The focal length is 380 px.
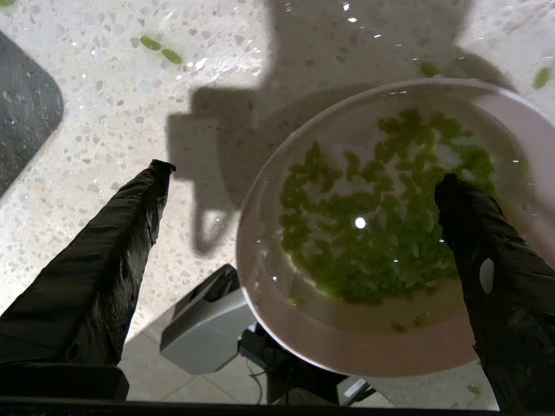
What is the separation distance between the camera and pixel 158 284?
194 mm

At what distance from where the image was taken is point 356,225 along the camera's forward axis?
0.166 meters

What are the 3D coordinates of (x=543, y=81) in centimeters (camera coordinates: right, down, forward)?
(10.4, -5.0, 15.1)

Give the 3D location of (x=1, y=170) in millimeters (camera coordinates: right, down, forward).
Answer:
(-128, -17, 169)

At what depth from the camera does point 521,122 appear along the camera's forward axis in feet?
0.444

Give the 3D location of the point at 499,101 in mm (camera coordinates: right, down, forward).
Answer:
(77, -36, 132)

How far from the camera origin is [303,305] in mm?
170

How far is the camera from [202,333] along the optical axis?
0.660ft

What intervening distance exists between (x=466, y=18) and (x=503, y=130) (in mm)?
44

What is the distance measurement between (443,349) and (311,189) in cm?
8.8

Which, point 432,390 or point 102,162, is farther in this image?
point 432,390

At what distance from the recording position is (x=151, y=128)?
15.7 cm

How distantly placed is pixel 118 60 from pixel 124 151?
37mm

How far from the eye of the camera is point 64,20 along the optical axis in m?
0.139

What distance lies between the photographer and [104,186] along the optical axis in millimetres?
168

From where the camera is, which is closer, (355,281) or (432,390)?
(355,281)

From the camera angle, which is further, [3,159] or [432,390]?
[432,390]

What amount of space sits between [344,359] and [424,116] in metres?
0.107

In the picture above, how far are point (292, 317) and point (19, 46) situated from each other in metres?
0.155

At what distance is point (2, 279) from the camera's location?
19.1 centimetres

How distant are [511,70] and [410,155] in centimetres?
4.9
